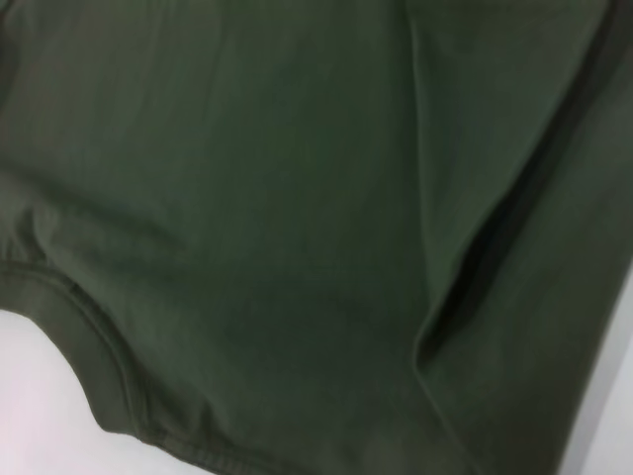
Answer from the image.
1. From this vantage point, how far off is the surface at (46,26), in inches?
about 14.8 in
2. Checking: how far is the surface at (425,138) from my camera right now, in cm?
about 24.9 cm
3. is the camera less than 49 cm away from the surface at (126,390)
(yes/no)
yes
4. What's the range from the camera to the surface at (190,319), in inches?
about 11.2 in
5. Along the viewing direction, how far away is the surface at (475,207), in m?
about 0.236 m
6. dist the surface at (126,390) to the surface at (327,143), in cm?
about 16.2 cm
